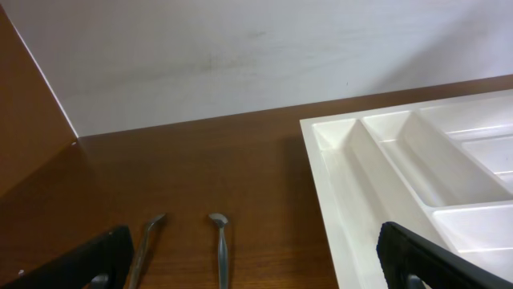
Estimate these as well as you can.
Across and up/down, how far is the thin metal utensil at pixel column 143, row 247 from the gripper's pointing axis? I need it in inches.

It's 5.5 in to the left and 7.0 in down in the gripper's frame.

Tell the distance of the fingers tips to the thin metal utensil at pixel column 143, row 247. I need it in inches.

10.8 in in a straight line.

